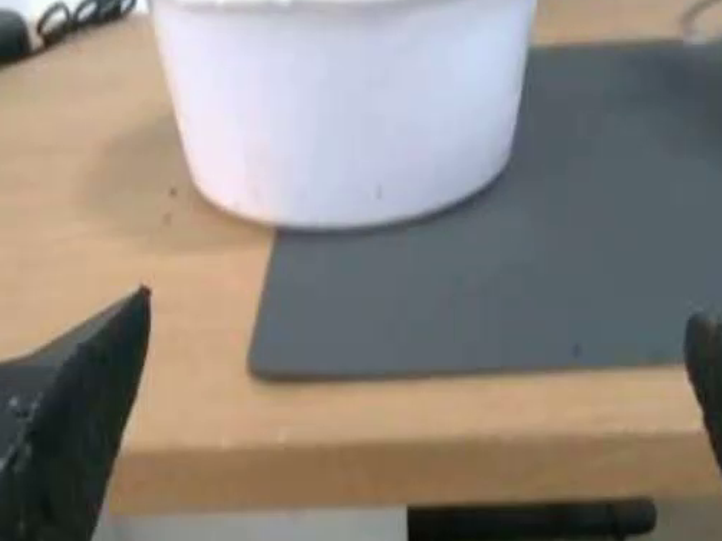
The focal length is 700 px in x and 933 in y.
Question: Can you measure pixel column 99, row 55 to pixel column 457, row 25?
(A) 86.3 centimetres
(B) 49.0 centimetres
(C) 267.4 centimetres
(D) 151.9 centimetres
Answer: (B) 49.0 centimetres

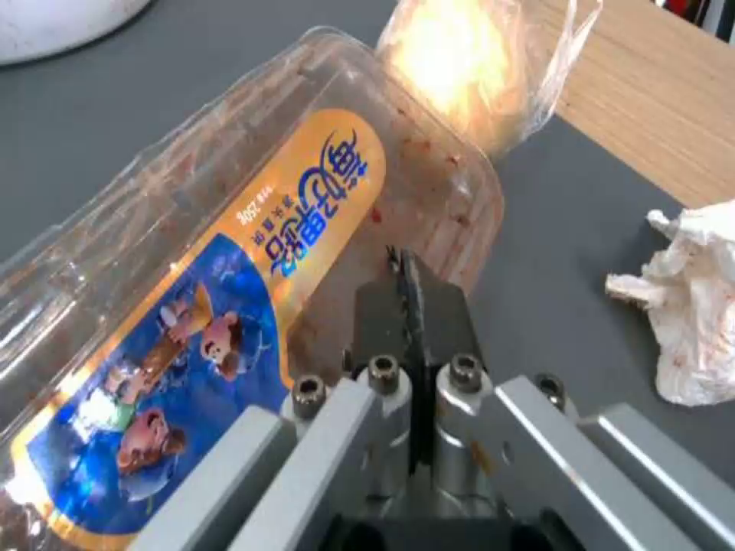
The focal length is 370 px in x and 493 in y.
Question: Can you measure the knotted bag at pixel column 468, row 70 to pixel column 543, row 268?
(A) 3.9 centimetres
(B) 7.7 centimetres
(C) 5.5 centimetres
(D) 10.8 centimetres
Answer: (B) 7.7 centimetres

